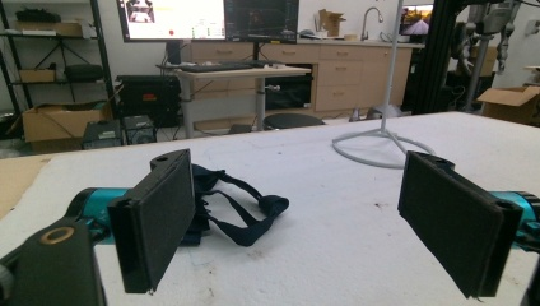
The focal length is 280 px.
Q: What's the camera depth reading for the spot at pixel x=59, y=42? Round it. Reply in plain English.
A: 2.5 m.
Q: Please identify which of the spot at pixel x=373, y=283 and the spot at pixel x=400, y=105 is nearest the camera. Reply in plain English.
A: It's the spot at pixel x=373, y=283.
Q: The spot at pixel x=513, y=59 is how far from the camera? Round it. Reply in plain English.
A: The spot at pixel x=513, y=59 sits about 3.7 m away.
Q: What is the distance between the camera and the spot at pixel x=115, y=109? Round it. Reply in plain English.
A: Roughly 2.5 m.
